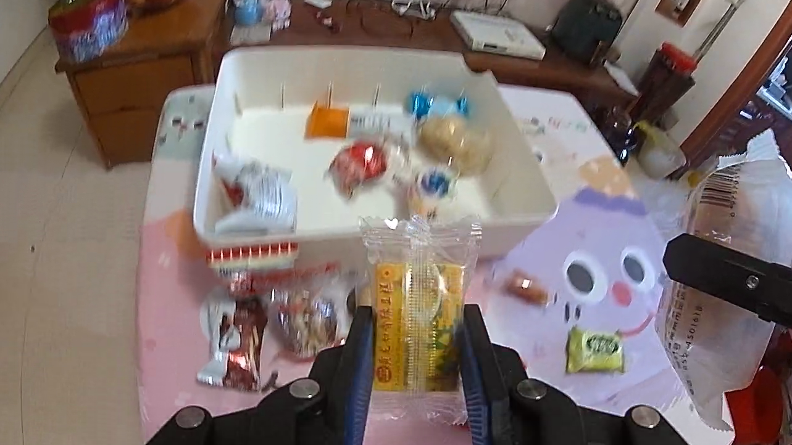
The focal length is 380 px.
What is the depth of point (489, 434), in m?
0.07
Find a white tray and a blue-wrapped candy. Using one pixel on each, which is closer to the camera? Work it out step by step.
White tray: pixel (266, 92), depth: about 40.8 cm
Blue-wrapped candy: pixel (421, 103), depth: about 45.8 cm
Compare the depths: 40.8 < 45.8
Answer: white tray
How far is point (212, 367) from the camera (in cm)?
25.4
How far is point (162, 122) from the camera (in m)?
0.39
